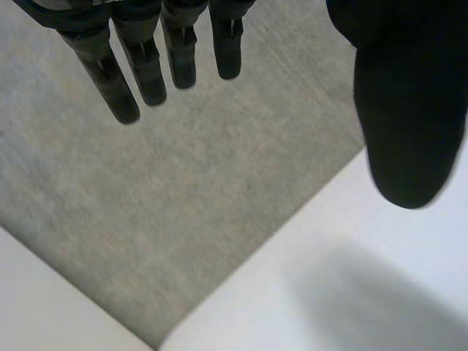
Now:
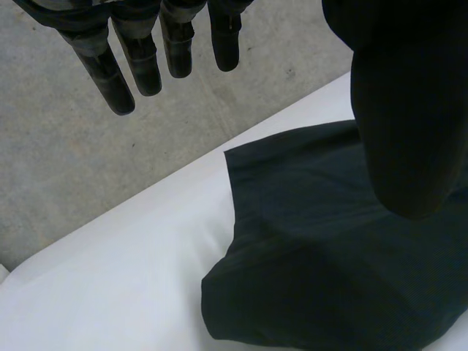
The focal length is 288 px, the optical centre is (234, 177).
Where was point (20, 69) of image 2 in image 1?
[120, 138]
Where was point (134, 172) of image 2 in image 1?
[257, 217]
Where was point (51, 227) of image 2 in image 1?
[184, 296]
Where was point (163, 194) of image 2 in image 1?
[303, 243]
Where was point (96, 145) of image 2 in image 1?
[209, 198]
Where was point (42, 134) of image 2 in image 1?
[154, 200]
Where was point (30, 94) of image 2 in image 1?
[134, 161]
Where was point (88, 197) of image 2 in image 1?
[213, 257]
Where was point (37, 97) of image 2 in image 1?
[141, 162]
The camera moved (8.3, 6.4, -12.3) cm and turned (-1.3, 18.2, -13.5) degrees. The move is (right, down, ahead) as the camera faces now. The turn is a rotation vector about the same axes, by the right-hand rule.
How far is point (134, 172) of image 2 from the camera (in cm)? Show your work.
Match in image 1: (257, 217)
Lens distortion: small
Corrected for the turn = (257, 217) rotated by (1.3, -18.2, 13.5) degrees = (155, 205)
Parallax in y = 205 - 172 = 33 px
Pixels from centre = 205 - 177 = 28 px
Depth = (focal length * move down - pixels from centre * move ahead) / parallax = (288 * 6.4 - 28 * (-12.3)) / 33 = (1843.2 - (-344.4)) / 33 = 2187.6 / 33 = 66.3 cm
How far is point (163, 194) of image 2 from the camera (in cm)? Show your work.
Match in image 1: (303, 243)
Lens distortion: small
Corrected for the turn = (303, 243) rotated by (1.3, -18.2, 13.5) degrees = (195, 238)
Parallax in y = 238 - 194 = 44 px
Pixels from centre = 238 - 177 = 61 px
Depth = (focal length * move down - pixels from centre * move ahead) / parallax = (288 * 6.4 - 61 * (-12.3)) / 44 = (1843.2 - (-750.3)) / 44 = 2593.5 / 44 = 58.9 cm
